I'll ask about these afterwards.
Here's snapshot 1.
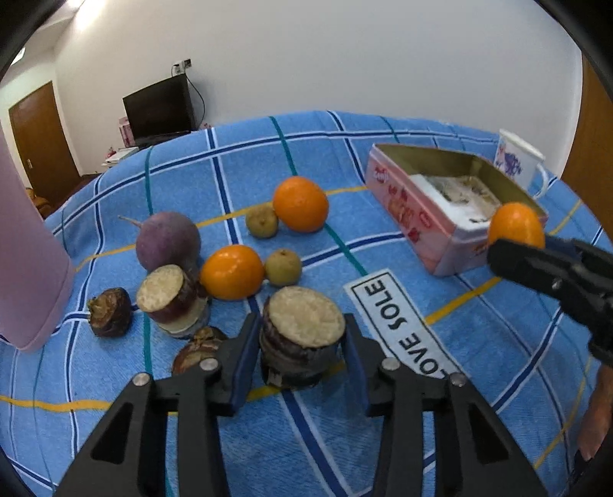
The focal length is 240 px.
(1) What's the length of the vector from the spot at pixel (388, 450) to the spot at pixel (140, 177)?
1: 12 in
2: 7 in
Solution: 1
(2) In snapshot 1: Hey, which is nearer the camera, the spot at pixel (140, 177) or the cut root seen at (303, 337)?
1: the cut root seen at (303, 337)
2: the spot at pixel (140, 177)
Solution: 1
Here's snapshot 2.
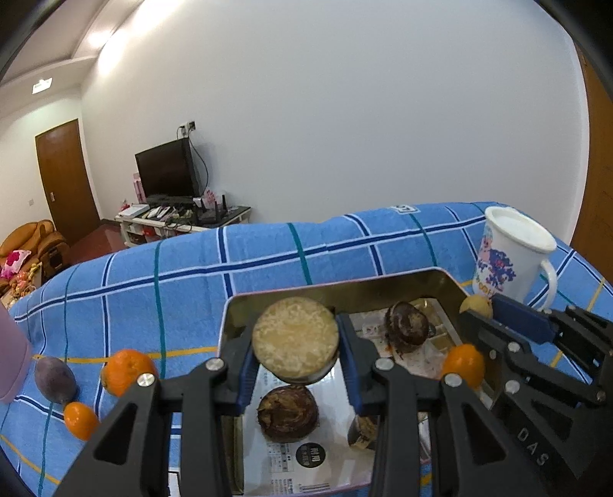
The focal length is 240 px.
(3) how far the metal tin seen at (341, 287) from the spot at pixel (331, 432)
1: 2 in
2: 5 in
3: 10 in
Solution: 2
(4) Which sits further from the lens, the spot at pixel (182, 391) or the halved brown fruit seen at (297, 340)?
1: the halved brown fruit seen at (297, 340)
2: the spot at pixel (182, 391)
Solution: 1
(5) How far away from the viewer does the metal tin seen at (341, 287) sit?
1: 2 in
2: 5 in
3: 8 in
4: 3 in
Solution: 3
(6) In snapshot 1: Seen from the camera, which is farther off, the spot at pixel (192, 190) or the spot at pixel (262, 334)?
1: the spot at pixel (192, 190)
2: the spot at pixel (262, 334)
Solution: 1
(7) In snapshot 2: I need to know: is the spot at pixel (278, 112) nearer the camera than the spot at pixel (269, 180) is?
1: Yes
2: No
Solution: 1
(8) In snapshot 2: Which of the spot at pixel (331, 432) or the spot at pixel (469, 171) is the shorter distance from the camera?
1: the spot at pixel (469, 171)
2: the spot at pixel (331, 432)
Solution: 2
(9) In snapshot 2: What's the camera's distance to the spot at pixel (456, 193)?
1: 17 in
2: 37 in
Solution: 2
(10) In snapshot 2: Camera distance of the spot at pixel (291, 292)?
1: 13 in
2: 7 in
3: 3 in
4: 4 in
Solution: 2
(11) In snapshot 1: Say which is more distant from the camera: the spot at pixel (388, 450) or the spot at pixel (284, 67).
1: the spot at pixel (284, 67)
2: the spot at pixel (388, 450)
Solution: 1
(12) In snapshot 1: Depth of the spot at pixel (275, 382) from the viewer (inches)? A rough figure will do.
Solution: 4 in.
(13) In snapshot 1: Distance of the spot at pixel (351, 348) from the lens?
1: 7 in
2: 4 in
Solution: 2
